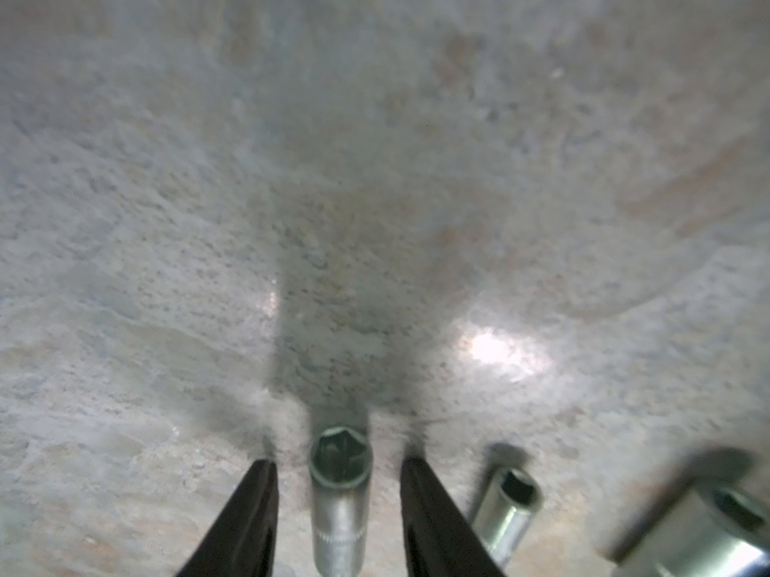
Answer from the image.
Q1. Depth to the silver socket, please. Answer in m.
A1. 0.08 metres.

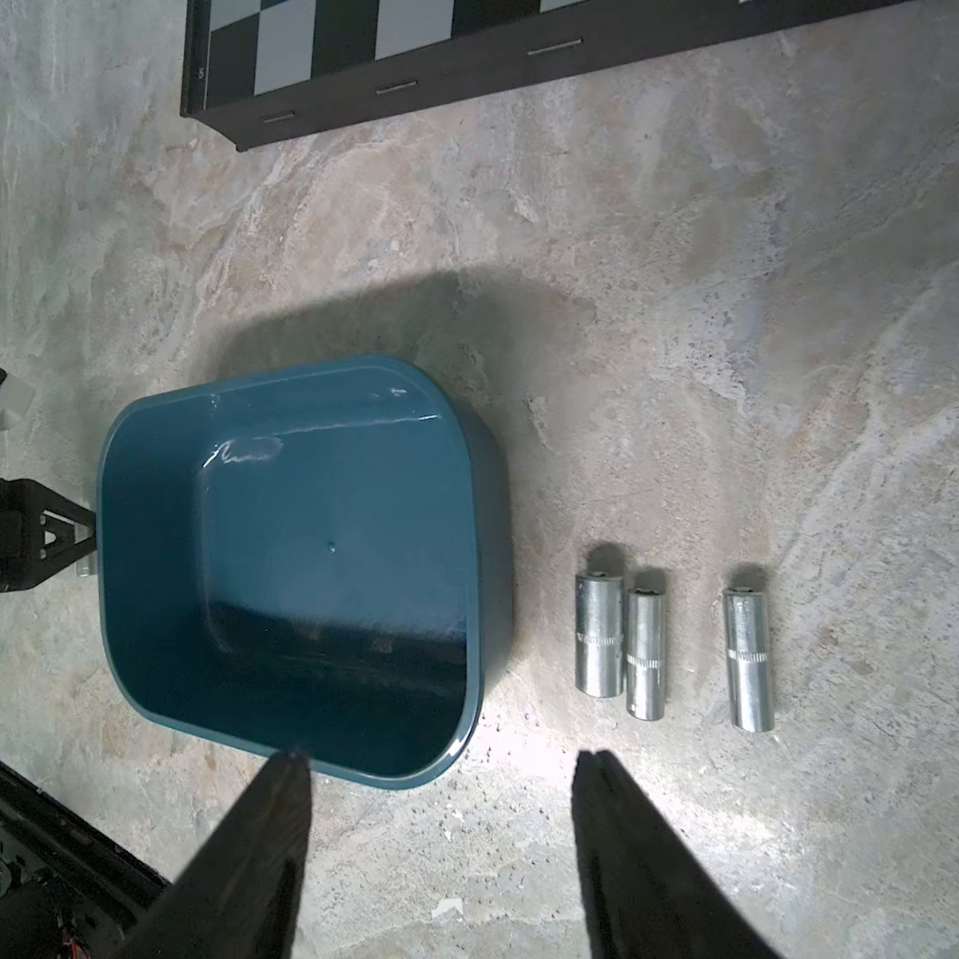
Q2. Depth to the teal-blue storage box at (317, 539), please. Answer in m.
A2. 0.30 metres.

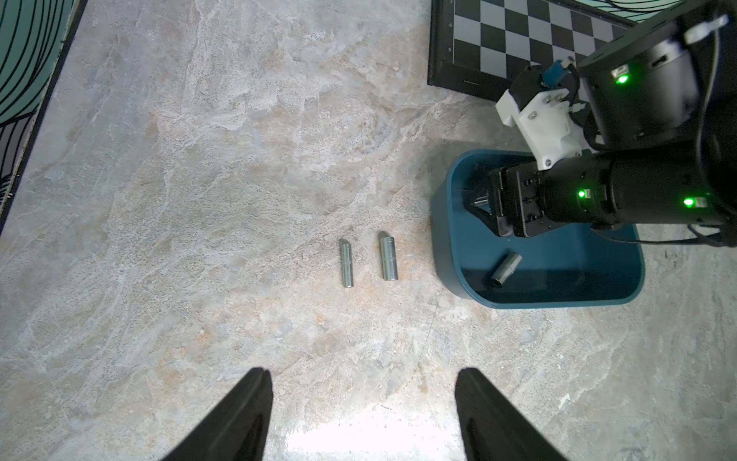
Q3. Depth to the socket at (506, 269), please. Answer in m.
A3. 0.32 metres.

